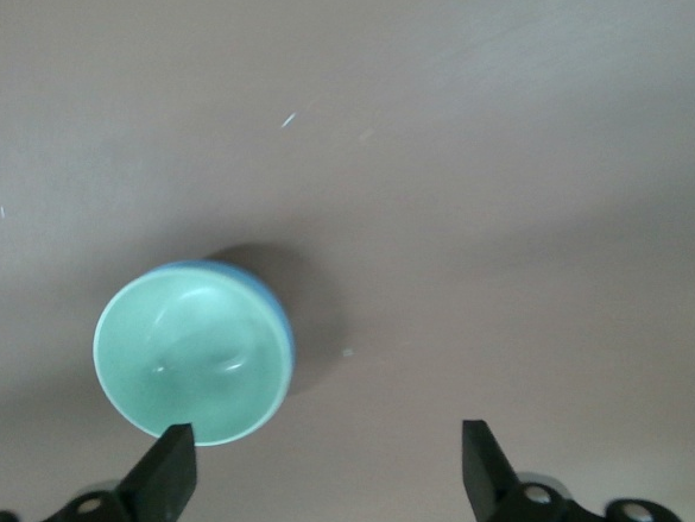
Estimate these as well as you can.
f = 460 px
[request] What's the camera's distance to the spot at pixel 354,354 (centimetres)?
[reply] The spot at pixel 354,354 sits about 37 cm away.
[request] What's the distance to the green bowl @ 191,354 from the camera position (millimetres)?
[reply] Approximately 338 mm.
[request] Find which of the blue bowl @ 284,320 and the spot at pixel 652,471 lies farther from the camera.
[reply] It would be the spot at pixel 652,471.
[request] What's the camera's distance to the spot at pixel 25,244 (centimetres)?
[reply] The spot at pixel 25,244 sits about 36 cm away.
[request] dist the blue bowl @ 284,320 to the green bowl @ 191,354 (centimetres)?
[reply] It's about 8 cm.
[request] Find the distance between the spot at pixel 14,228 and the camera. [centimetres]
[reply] The depth is 36 cm.
